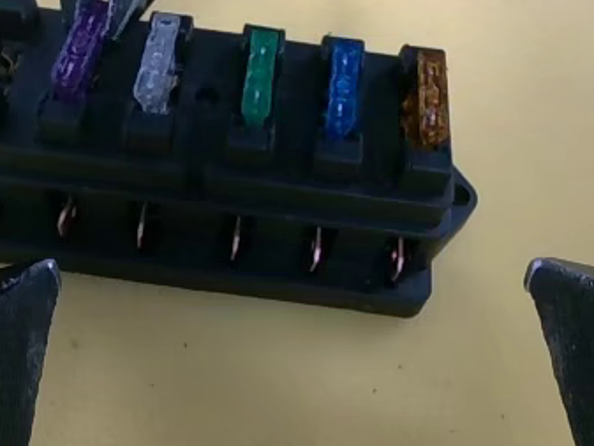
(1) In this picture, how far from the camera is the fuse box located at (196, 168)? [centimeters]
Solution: Estimated at 12.1 cm.
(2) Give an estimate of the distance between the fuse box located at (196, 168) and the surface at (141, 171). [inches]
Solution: Roughly 0.4 in in a straight line.
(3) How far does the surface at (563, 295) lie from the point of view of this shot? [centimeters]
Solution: Close to 9.7 cm.
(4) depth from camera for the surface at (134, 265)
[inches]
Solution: Approximately 5.3 in.
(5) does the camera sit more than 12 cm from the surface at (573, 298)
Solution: No.
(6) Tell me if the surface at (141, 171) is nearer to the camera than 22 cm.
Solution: Yes.
